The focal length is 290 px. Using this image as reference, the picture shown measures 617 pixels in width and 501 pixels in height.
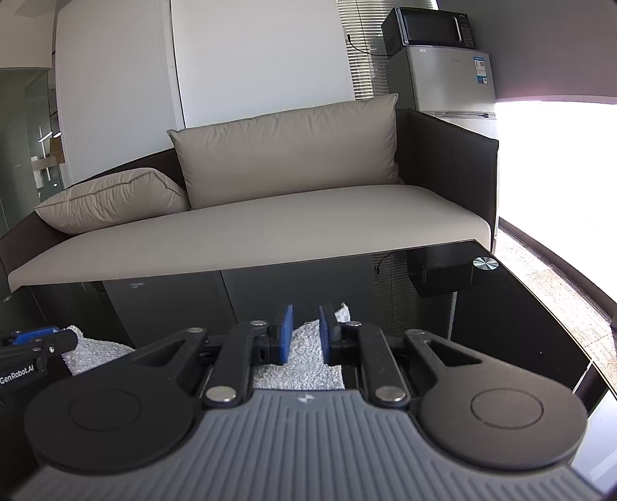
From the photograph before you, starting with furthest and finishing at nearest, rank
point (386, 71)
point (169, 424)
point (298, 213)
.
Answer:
point (386, 71), point (298, 213), point (169, 424)

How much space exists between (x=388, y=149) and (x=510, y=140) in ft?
2.509

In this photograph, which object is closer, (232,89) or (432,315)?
(432,315)

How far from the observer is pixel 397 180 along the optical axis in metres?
1.175

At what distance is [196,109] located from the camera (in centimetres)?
137.4

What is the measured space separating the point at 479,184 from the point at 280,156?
73.9 cm

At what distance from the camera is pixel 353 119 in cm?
105.6

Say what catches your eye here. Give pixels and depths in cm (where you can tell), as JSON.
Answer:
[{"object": "towel", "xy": [304, 361]}, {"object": "round metal fitting", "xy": [484, 263], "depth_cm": 35.4}, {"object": "microwave", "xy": [429, 26], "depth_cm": 111.2}, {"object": "small fridge", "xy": [444, 80], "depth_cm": 112.1}]

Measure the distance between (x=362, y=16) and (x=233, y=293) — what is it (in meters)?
2.002

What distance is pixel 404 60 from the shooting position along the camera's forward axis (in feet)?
3.829

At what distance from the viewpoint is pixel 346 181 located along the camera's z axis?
1129 millimetres

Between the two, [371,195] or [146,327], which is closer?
[146,327]

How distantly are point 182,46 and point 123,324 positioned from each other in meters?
1.568

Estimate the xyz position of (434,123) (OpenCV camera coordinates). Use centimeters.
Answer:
(45.1, -42.7, 88.1)

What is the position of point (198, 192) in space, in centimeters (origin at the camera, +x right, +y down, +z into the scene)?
(-48.1, -23.0, 120.4)

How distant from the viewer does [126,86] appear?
1284 mm

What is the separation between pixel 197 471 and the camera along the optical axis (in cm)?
3.5

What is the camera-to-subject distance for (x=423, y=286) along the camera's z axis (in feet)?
1.105
